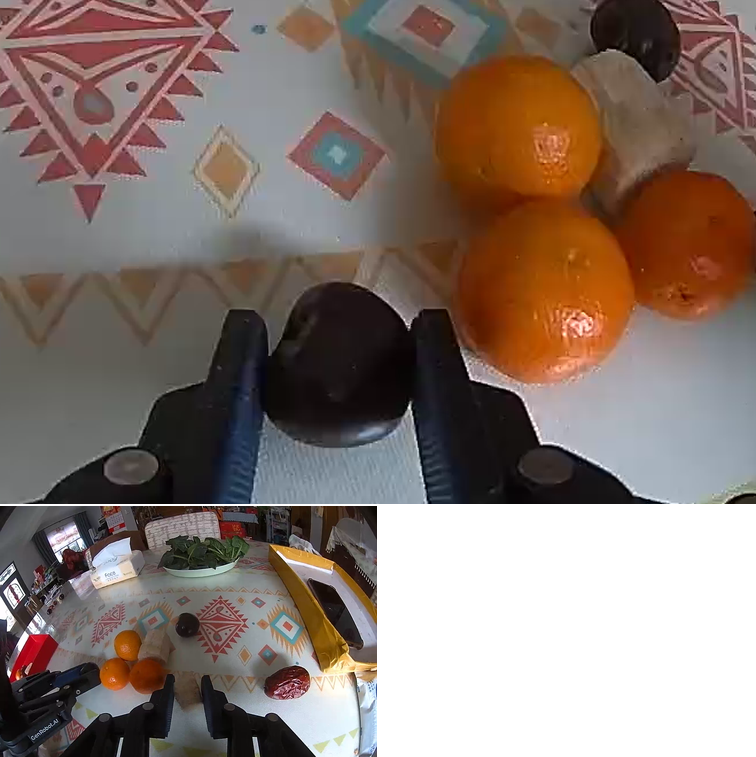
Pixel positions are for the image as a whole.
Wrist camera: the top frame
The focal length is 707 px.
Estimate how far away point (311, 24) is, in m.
0.193
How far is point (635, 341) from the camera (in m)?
0.143
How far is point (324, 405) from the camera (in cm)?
10.9
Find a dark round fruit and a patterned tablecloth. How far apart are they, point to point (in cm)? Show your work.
Dark round fruit: at (336, 381), depth ≈ 10.9 cm
Patterned tablecloth: at (64, 385), depth ≈ 12.0 cm
Gap in the image plane ≈ 5.2 cm
Depth gap = 12.0 − 10.9 = 1.1 cm
Straight-line distance = √(gap in the image plane² + depth gap²) = √(5.2² + 1.1²) = 5.3 cm
